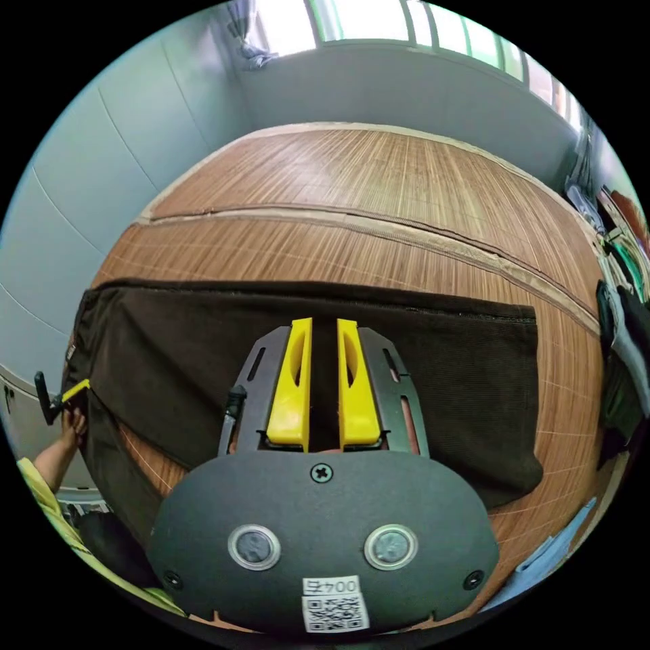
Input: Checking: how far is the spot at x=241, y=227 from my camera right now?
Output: 29.6 centimetres
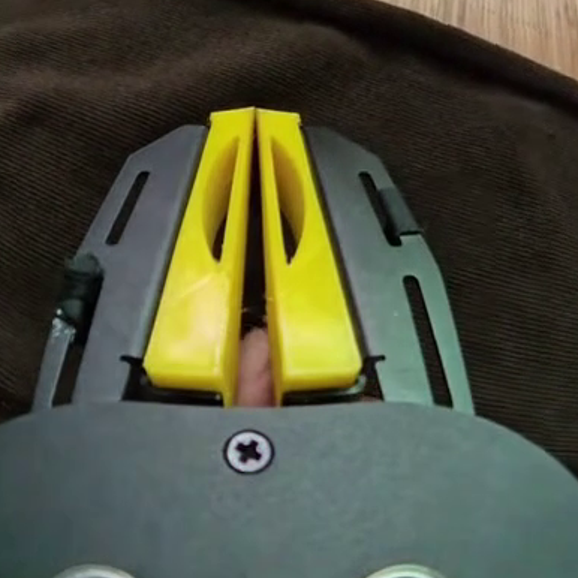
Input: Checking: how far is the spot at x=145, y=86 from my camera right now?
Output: 17.3 centimetres
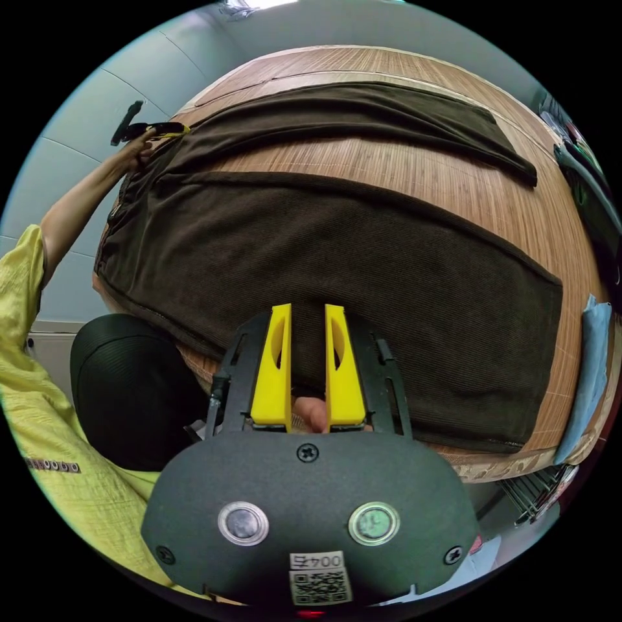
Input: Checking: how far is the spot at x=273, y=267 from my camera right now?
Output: 20.5 centimetres
